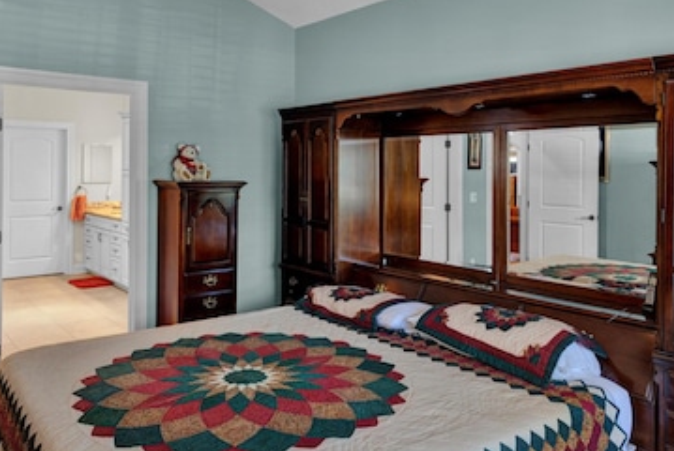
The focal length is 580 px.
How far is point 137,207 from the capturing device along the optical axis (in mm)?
4304

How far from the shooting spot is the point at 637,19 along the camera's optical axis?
2.81 meters

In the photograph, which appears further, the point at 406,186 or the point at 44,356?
the point at 406,186

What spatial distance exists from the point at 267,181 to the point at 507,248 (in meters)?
2.36

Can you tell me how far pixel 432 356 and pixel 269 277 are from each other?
8.39 feet

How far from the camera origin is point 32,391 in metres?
2.26

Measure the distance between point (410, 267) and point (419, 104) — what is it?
1.09m

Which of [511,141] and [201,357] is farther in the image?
[511,141]

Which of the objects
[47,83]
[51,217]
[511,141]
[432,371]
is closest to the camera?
[432,371]

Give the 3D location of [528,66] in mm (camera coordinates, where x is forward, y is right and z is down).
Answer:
(3265, 1082, -902)

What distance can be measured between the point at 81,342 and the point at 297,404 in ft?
4.20

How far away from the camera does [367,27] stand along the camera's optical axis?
4.29 metres

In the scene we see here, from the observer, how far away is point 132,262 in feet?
14.3

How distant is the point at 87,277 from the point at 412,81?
18.2 ft

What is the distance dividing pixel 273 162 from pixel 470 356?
2799 millimetres

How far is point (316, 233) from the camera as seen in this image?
4312 mm

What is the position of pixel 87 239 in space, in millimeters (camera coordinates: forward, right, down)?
(7845, -3364, 176)

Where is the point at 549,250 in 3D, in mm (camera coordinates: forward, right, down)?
(3187, 1141, 129)

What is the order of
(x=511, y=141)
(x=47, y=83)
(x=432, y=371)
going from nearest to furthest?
(x=432, y=371)
(x=511, y=141)
(x=47, y=83)

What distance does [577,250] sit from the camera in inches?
122

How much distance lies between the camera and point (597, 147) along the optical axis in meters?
2.97

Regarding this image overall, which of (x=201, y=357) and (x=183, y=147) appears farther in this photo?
(x=183, y=147)

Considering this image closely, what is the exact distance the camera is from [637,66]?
97.2 inches
